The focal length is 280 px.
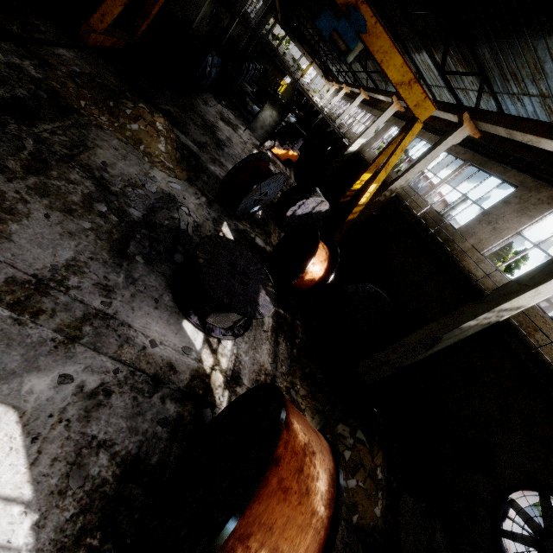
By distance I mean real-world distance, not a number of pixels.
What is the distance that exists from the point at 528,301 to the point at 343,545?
20.0ft

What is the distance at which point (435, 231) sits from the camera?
13172 millimetres

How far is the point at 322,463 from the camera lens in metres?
2.65

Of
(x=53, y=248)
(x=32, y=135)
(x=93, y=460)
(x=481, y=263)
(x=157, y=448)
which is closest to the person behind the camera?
(x=93, y=460)

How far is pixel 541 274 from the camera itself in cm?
589

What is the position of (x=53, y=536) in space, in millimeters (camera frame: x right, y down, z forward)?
(-2086, 2425, 2582)

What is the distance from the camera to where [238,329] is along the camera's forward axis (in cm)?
599

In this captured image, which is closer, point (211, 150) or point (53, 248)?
point (53, 248)

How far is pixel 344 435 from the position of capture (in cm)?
566

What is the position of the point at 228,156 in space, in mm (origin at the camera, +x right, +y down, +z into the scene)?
(-2141, -5343, 12344)

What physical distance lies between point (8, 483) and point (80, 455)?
0.58 meters

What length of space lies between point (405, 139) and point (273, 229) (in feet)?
20.7

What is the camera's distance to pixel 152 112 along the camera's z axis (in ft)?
26.2

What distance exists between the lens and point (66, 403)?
323cm

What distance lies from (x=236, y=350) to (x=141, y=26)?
12598 millimetres

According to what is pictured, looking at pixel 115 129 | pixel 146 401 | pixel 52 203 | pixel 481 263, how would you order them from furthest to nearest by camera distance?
1. pixel 481 263
2. pixel 115 129
3. pixel 52 203
4. pixel 146 401

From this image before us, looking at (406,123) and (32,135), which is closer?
(32,135)

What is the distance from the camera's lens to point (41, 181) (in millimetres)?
4777

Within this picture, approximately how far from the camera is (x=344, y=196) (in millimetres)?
13781

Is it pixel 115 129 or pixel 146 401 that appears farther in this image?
pixel 115 129

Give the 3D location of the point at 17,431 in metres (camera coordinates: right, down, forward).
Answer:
(-2.64, 1.58, 2.82)

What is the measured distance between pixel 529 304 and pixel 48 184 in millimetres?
9910

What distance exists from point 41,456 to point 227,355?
9.71 ft
